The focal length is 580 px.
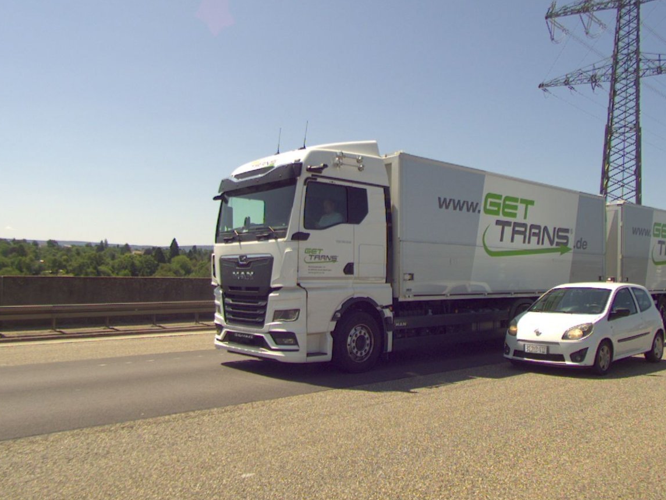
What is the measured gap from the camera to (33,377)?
822 centimetres

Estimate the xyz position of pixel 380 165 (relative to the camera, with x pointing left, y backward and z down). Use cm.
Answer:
(-81, -996, -138)

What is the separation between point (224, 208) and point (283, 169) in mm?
1714

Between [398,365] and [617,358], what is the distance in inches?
142

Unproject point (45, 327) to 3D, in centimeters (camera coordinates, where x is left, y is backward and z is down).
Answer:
(728, -1434, 188)

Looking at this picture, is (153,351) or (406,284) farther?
(153,351)

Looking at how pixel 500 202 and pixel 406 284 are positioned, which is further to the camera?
pixel 500 202

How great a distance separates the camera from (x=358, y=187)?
9.55 metres

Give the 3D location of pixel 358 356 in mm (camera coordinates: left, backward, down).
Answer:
(-406, -9265, 1645)

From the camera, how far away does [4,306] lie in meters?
13.0

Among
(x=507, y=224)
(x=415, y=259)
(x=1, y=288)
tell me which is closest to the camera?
(x=415, y=259)

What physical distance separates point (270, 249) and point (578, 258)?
873 cm

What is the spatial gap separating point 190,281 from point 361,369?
9.50 m

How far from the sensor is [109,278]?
1580 centimetres

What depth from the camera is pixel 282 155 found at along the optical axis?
9441 millimetres

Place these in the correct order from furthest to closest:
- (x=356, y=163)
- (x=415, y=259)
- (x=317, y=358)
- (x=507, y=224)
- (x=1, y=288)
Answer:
(x=1, y=288)
(x=507, y=224)
(x=415, y=259)
(x=356, y=163)
(x=317, y=358)

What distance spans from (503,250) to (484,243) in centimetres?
88

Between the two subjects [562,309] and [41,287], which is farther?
[41,287]

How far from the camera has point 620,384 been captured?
8.38 metres

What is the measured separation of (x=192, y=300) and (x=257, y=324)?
7.58 meters

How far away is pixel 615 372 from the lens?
9.45m

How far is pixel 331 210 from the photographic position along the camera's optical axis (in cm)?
965

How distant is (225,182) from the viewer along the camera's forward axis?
10.1 meters
